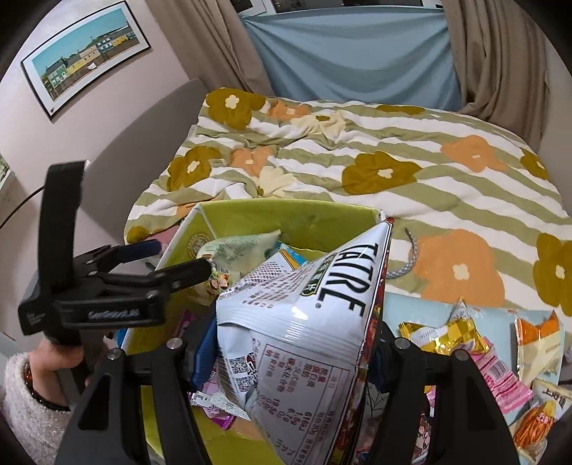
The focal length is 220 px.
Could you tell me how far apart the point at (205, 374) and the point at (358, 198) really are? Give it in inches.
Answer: About 22.4 inches.
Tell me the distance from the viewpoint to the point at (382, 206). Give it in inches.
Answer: About 20.6 inches.
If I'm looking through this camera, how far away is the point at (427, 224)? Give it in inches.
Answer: About 19.1 inches.
